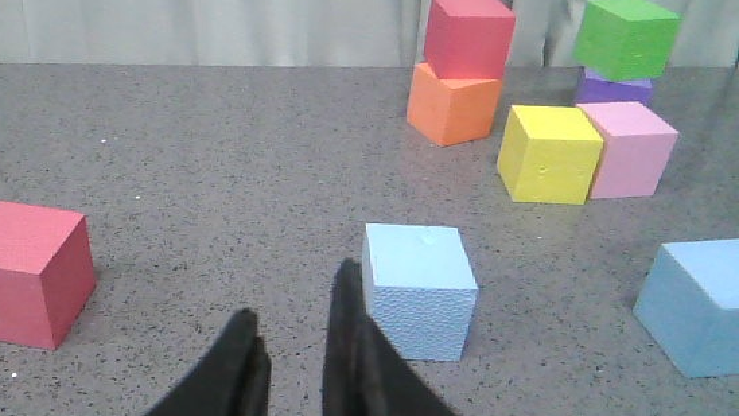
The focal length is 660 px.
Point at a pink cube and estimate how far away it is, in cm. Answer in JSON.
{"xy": [19, 264], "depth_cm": 37.1}
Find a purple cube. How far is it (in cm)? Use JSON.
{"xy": [594, 89], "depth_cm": 63.9}
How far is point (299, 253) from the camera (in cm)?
48.9
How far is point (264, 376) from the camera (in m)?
0.12
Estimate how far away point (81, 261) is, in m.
0.42
